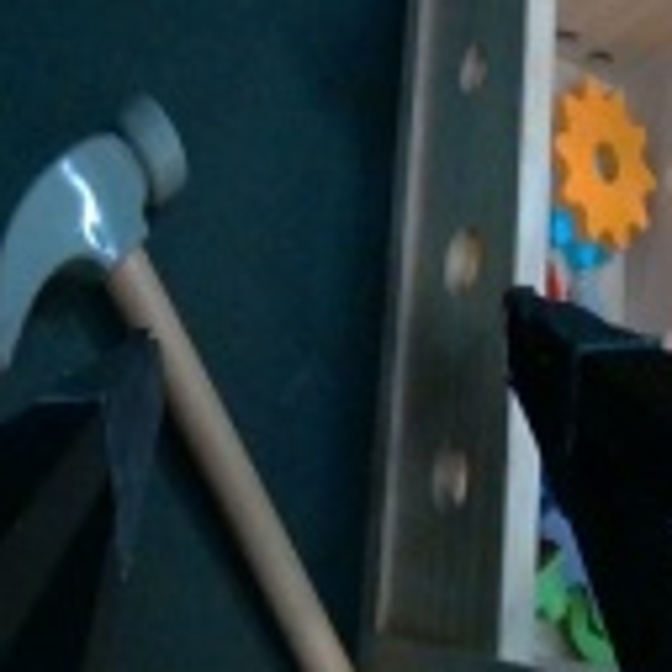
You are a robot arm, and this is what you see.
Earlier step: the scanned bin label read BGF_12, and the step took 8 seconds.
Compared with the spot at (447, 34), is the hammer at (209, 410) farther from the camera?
Nope.
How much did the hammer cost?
The photo can't show what the hammer cost, so I can't tell.
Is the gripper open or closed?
Open
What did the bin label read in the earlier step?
BGF_12
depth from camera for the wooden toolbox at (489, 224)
Approximately 26.4 cm.
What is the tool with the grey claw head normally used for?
Driving and pulling nails
